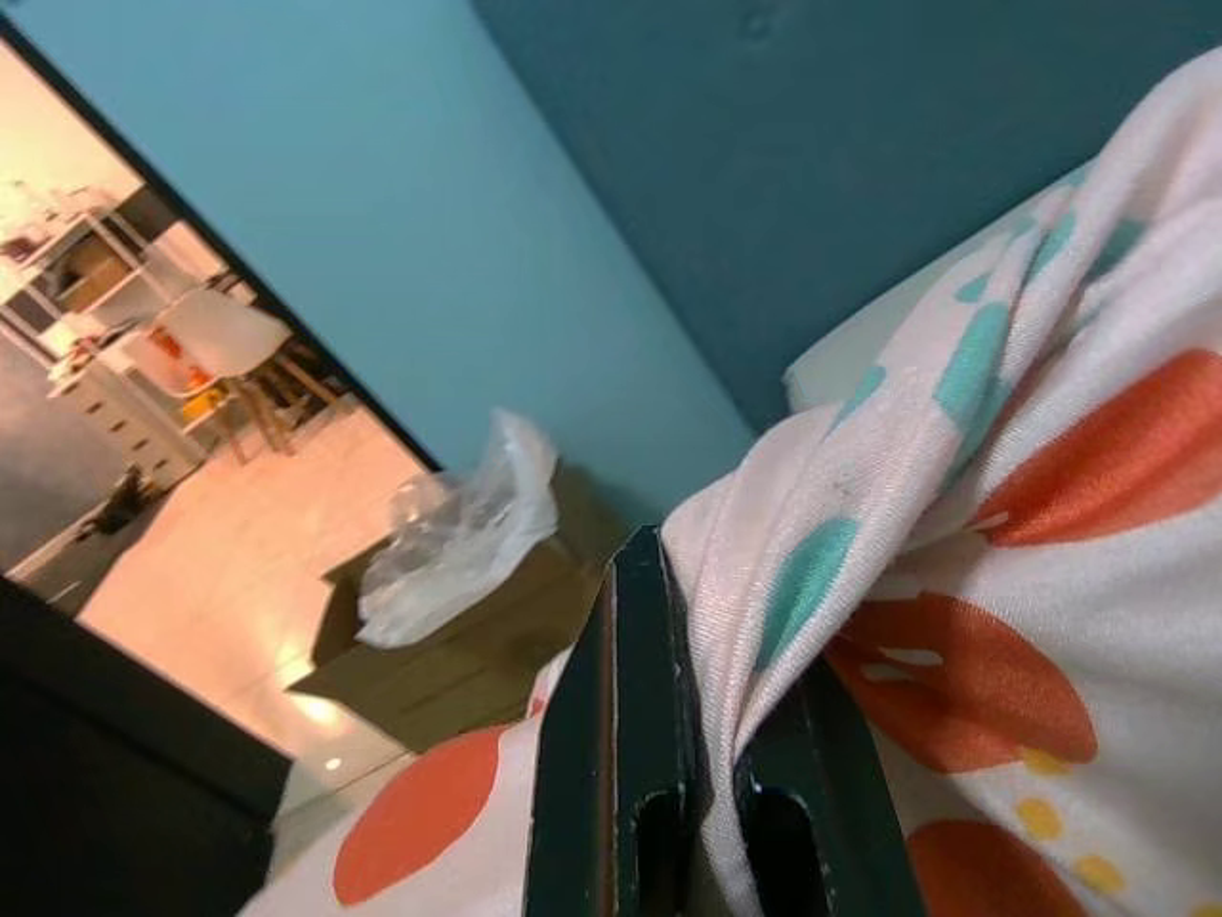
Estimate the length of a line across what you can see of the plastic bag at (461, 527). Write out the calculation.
True size: about 31.7 cm
Edge pixels: (359, 611), (554, 451)
Size in the image = sqrt((554 - 359)^2 + (611 - 451)^2) = 252 px
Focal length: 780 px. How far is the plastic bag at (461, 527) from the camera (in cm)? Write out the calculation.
Depth = focal length * true size / size in the image = 780 * 31.7 / 252 = 98.1 cm
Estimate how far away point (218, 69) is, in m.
0.828
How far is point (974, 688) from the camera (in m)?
0.089
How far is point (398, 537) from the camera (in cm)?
100.7
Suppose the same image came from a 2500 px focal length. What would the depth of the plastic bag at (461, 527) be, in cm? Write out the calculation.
Depth = focal length * true size / size in the image = 2500 * 31.7 / 252 = 314.5 cm
